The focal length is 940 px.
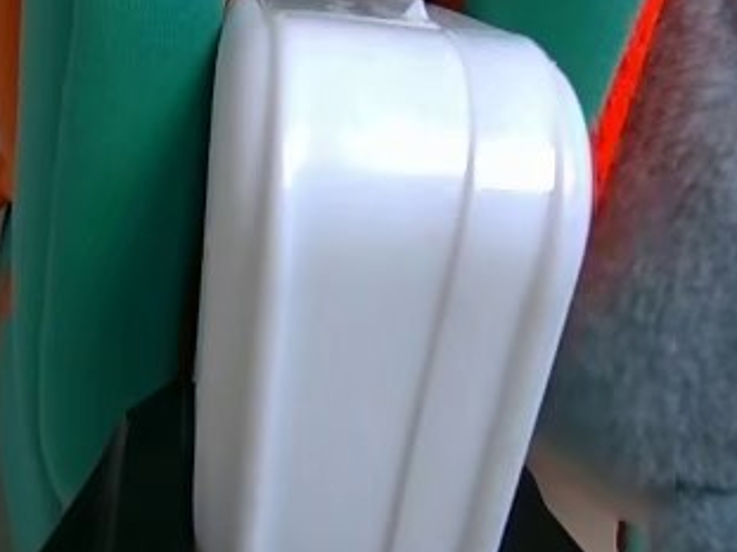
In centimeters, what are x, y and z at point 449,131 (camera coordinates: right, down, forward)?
(0.6, -1.1, 7.7)

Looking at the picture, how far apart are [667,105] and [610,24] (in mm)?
14

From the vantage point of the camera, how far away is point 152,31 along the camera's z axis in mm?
96

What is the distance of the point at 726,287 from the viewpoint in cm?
10.5

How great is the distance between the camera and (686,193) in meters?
0.11

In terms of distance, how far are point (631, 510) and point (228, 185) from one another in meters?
0.06

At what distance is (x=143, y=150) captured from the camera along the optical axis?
10.3cm

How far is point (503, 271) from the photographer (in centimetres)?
7.9

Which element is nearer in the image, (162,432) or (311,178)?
(311,178)

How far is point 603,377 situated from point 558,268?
0.116ft

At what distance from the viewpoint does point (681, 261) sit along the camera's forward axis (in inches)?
4.27

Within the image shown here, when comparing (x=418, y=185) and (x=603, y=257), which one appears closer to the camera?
(x=418, y=185)

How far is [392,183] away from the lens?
7.5 cm

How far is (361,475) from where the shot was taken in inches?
3.25

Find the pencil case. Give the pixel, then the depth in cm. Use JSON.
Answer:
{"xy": [373, 373], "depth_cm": 7.9}

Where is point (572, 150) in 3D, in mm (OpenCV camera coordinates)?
(16, -10, 81)
